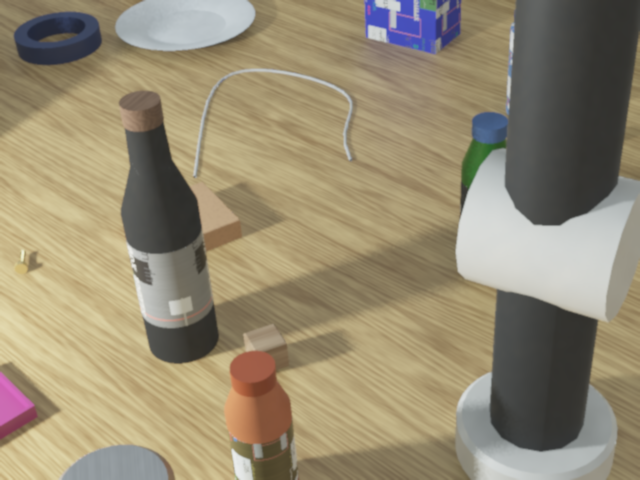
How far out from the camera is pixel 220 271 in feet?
3.08

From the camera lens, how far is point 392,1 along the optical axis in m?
1.26

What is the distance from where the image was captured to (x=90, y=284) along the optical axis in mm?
935

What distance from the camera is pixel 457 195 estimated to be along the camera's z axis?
101.6 cm

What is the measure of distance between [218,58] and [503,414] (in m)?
0.73

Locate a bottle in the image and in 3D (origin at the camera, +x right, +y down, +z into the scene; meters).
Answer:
[259,421], at (-0.039, 0.118, 0.663)

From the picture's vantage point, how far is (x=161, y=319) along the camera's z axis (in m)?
0.81

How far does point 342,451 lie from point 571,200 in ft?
0.93

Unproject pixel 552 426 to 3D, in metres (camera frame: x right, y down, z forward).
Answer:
(0.157, 0.126, 0.687)

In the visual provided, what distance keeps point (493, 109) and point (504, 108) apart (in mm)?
13

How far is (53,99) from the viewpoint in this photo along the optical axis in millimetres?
1228

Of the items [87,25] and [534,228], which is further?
[87,25]

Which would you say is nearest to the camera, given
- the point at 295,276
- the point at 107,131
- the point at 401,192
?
the point at 295,276

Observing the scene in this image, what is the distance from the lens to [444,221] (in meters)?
0.98

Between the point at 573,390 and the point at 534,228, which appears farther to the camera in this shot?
the point at 573,390

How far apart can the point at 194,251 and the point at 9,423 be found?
195mm

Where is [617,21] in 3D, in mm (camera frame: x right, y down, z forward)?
(151, -111, 515)

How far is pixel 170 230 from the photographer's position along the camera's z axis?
30.07 inches
